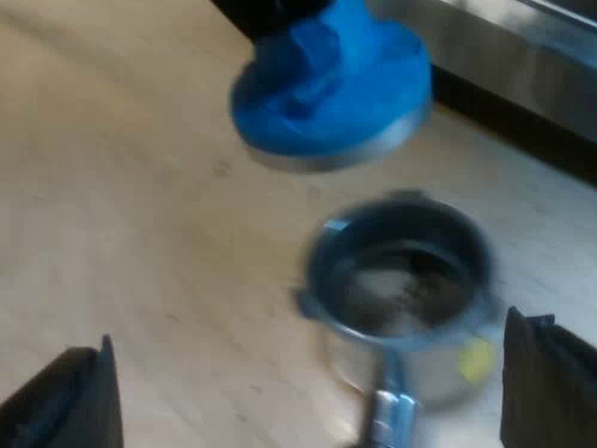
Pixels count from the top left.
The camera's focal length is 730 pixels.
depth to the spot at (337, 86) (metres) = 0.167
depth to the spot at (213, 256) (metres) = 0.278
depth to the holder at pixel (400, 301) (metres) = 0.253
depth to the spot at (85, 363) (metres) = 0.093
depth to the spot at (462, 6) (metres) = 0.280
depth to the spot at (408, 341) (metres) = 0.204
